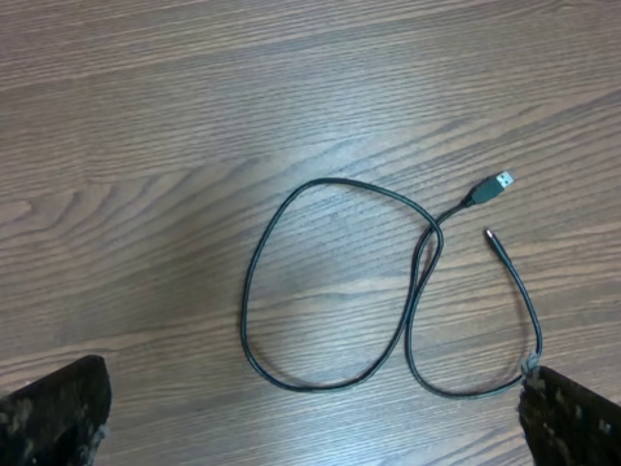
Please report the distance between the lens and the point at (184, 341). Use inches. 14.1
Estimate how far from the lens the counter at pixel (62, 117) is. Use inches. 13.6
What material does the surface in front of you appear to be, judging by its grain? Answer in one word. Wood
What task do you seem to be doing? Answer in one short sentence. I seem to be handling a USB cable, perhaps to pick it up or arrange it.
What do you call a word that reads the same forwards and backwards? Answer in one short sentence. It is called a palindrome.
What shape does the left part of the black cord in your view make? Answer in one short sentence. It makes a large rounded loop.
